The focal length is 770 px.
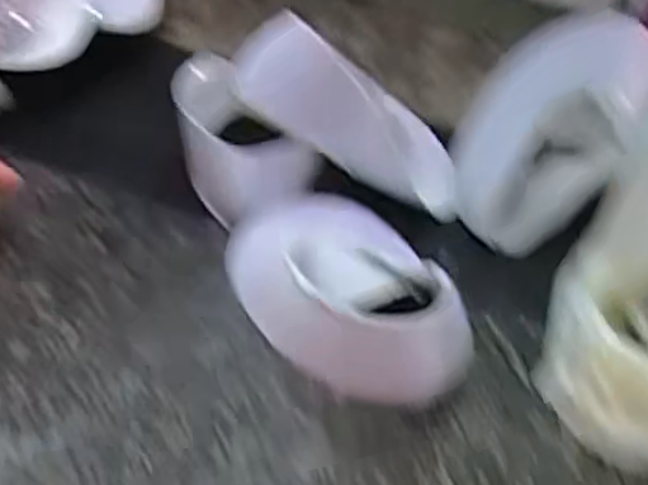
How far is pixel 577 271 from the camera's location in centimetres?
44.0

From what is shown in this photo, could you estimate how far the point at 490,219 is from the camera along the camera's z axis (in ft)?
1.676

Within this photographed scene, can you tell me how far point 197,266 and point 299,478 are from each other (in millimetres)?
149

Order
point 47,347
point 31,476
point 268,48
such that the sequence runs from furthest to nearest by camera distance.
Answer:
point 268,48, point 47,347, point 31,476

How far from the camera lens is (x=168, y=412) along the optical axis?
15.05 inches

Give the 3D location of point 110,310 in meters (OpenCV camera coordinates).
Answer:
(-0.119, 0.038, 0.429)

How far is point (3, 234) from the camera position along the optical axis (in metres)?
0.466

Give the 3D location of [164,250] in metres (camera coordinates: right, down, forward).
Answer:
(-0.097, 0.005, 0.467)

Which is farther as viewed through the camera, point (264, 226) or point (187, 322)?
point (264, 226)

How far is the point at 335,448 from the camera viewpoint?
377 mm

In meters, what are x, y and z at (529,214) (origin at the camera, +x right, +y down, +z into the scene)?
(0.136, -0.019, 0.508)

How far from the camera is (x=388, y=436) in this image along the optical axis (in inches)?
15.10

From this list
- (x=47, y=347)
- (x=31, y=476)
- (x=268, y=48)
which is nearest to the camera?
(x=31, y=476)

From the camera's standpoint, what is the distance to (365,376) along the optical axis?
42.3 cm

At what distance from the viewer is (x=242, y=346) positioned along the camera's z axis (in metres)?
0.420

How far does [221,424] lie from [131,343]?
0.232 ft

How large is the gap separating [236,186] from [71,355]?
149 mm

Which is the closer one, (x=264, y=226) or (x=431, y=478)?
(x=431, y=478)

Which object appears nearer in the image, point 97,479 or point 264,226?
point 97,479

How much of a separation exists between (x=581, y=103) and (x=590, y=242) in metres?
0.089

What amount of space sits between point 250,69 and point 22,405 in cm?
23.3

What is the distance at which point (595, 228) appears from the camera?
0.446m

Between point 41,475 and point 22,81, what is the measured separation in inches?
13.93
